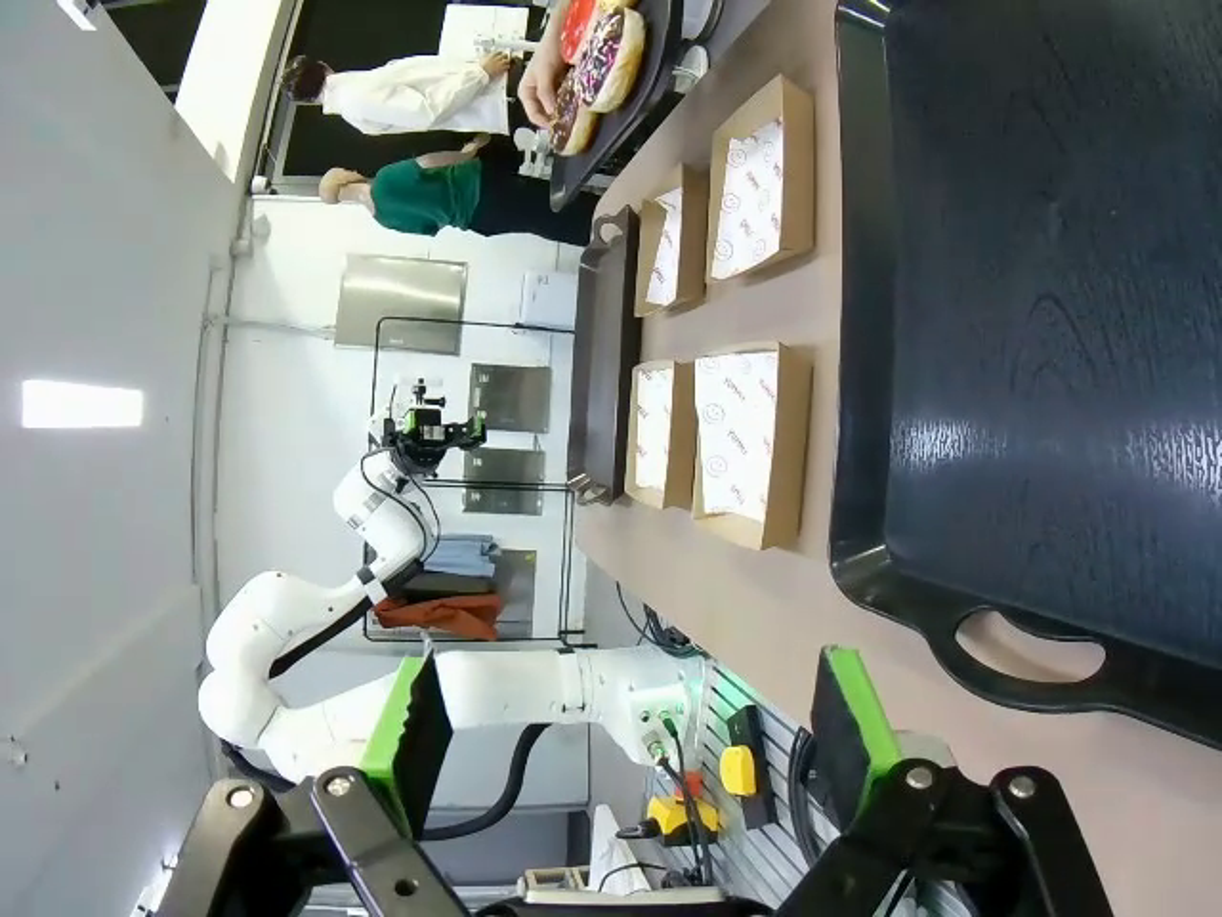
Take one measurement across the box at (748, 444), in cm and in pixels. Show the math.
True size ≈ 14.8 cm
Edges: (741, 546), (755, 344)
Size in pixels = sqrt((755 - 741)^2 + (546 - 344)^2) = 202 px
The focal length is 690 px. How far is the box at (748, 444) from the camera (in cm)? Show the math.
Distance from the camera = focal length * true size / size in pixels = 690 * 14.8 / 202 = 50.6 cm
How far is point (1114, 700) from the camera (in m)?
0.19
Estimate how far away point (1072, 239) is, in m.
0.24
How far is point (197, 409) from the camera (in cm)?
344.1
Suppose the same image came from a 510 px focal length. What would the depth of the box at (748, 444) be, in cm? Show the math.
Distance from the camera = focal length * true size / size in pixels = 510 * 14.8 / 202 = 37.4 cm
